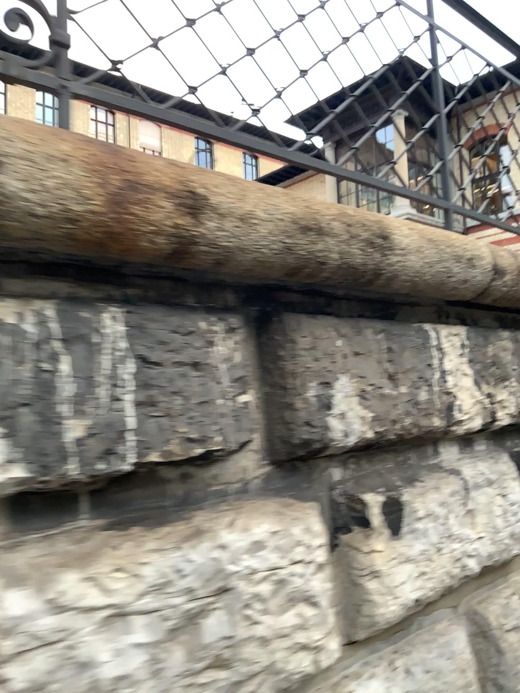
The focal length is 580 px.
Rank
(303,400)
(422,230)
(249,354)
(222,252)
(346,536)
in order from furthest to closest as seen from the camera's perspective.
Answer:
(422,230) → (346,536) → (303,400) → (249,354) → (222,252)

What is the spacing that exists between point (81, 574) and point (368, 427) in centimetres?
78

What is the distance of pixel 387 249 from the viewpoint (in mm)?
1396

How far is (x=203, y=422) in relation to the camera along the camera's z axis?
3.62ft

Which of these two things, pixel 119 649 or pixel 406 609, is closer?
pixel 119 649

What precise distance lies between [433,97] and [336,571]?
1.59 meters

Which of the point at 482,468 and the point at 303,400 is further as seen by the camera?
the point at 482,468

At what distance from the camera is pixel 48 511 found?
979 millimetres

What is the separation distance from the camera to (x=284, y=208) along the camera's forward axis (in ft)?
3.81

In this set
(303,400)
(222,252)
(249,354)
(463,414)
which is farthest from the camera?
(463,414)

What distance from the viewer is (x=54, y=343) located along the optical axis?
0.94m

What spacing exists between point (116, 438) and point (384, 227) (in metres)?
0.81

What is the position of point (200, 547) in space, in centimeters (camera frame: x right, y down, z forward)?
(-11, 38, 105)

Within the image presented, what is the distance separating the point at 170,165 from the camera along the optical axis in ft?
3.28

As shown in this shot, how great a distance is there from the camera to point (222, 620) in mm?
1057

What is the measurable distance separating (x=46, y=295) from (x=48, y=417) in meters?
0.22

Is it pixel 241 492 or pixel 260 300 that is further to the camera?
pixel 260 300

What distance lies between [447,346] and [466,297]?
0.51 ft

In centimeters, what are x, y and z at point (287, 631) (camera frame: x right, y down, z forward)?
(6, 58, 115)

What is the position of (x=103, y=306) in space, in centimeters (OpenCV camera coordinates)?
(-28, -6, 102)

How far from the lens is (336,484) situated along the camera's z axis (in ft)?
4.61

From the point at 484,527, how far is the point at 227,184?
1303 millimetres

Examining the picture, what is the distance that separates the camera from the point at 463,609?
1.68 m
